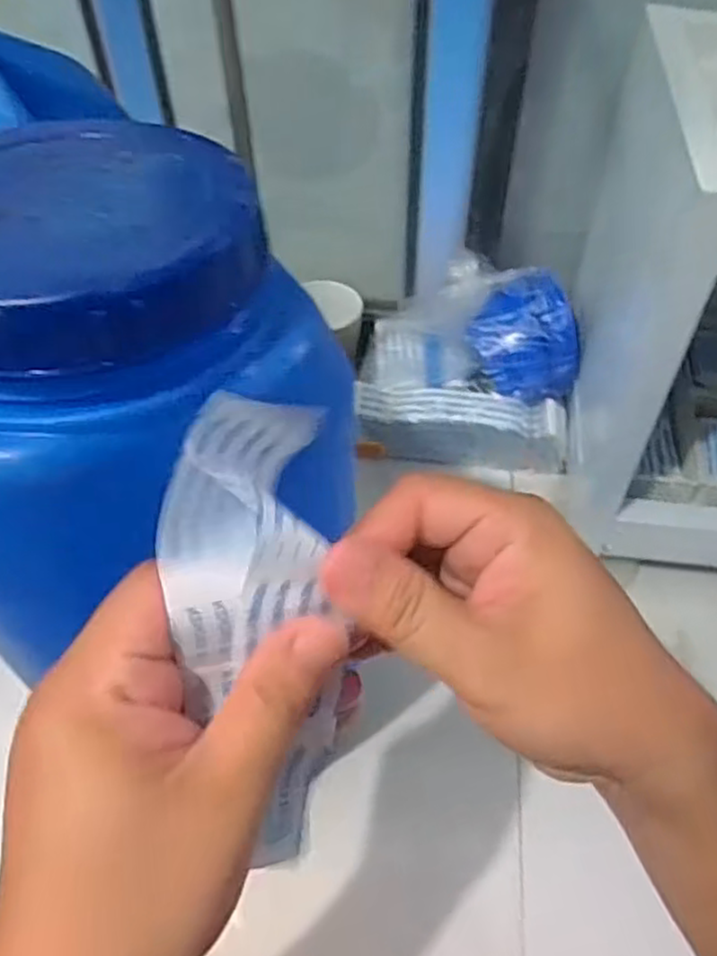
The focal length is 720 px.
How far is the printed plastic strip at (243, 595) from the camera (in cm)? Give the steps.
Edges: (228, 391), (261, 867)
Physical size ≈ 15.6 cm
Size in pixels = √((261 − 228)² + (867 − 391)²) = 477 px
Distance from the camera = focal length × physical size / size in pixels = 720 × 15.6 / 477 = 23.5 cm
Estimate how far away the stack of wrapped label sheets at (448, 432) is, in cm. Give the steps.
Edges: (358, 420), (567, 434)
Physical size ≈ 20.4 cm
Size in pixels = √((567 − 358)² + (434 − 420)²) = 209 px
Distance from the camera = focal length × physical size / size in pixels = 720 × 20.4 / 209 = 70.3 cm
